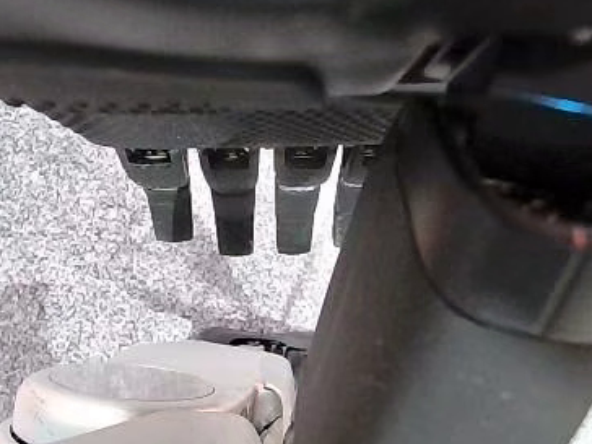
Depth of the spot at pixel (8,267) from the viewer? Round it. 45 centimeters
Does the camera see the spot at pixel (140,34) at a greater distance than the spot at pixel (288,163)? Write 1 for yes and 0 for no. 0
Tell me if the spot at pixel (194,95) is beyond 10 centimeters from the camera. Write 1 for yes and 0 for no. 0
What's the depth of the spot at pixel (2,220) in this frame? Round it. 47 centimeters
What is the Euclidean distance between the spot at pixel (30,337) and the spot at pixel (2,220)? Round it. 12 centimeters
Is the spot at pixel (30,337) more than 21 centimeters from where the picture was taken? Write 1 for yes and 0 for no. 1
